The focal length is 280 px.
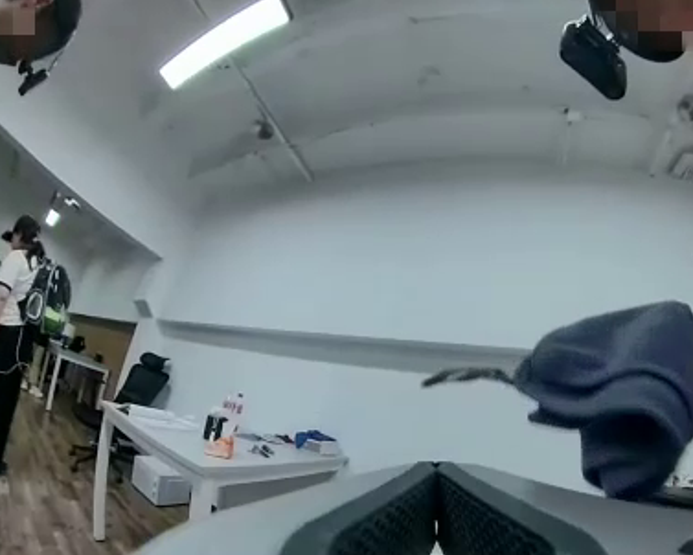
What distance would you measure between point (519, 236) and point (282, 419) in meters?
2.05

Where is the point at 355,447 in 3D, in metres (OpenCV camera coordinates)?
(0.008, 1.006, 1.495)

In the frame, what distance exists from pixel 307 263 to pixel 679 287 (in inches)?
105.19

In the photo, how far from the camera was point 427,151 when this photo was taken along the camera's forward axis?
7.481ft

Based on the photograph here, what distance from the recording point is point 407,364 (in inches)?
63.06

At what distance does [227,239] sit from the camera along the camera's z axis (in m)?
3.08

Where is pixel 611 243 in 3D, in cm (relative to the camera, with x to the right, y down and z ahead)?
(165.4, -30.6, 128.5)

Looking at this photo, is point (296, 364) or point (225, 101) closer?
point (296, 364)

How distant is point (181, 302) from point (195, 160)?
1.75 meters

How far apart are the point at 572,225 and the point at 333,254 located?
175.9 centimetres

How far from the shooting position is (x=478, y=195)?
75.53 inches

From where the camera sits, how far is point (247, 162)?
3074 mm

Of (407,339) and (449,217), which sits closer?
(407,339)

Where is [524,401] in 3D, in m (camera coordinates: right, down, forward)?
(0.933, 0.659, 1.177)

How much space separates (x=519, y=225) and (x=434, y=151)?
1.02 metres

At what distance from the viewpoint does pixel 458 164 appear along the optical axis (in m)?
2.17

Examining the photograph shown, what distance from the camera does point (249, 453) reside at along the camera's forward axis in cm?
111.2

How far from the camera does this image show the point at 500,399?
1.25m

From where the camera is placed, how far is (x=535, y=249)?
4.959 feet

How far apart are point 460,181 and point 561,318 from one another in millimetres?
1339

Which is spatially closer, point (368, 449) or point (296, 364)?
point (368, 449)
